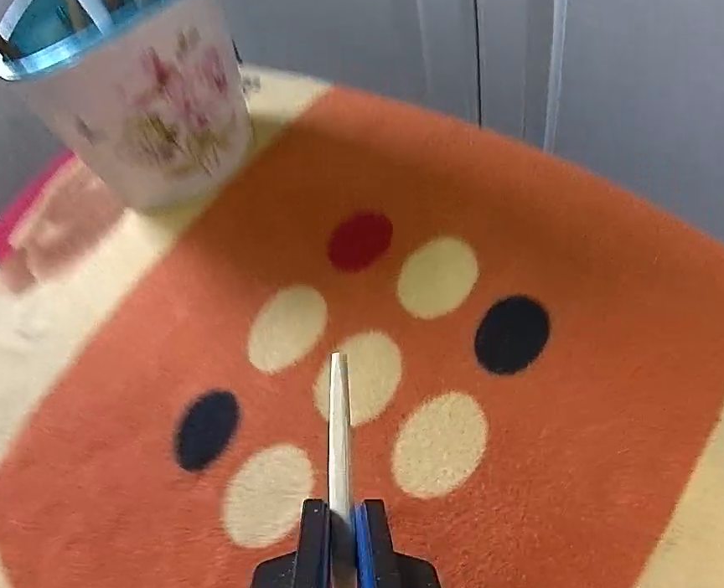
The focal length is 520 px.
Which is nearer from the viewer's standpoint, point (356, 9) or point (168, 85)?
point (168, 85)

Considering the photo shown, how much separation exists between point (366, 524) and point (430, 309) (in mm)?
120

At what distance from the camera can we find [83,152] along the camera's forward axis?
0.234 meters

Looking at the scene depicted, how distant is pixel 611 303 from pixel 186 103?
0.694 ft

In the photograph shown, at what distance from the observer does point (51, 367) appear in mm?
232

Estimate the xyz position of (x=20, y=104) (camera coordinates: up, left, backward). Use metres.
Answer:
(0.281, 0.448, -0.557)

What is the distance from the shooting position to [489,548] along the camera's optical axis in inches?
6.18

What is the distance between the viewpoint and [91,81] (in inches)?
7.48

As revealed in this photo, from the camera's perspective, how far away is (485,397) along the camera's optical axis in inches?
7.41

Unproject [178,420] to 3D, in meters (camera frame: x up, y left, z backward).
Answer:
(-0.052, 0.077, -0.203)

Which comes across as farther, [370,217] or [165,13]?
[370,217]

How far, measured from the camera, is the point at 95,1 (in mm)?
219

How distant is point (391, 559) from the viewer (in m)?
0.091

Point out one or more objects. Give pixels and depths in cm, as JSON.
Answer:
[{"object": "cup", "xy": [159, 127], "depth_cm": 22.7}]

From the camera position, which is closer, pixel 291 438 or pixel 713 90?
pixel 291 438

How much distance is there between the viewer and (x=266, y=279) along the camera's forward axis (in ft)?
0.776

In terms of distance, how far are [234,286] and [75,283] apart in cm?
10.5

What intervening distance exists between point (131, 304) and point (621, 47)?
46.9 centimetres
